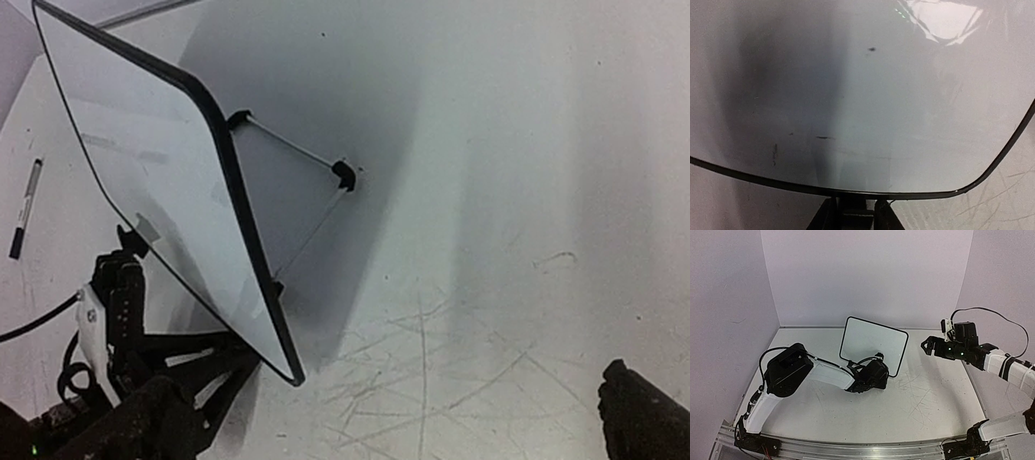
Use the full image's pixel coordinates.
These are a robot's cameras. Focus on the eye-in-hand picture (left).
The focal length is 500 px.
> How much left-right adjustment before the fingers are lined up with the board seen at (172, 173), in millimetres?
111 millimetres to the left
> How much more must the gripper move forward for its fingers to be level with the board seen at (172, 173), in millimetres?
144 millimetres
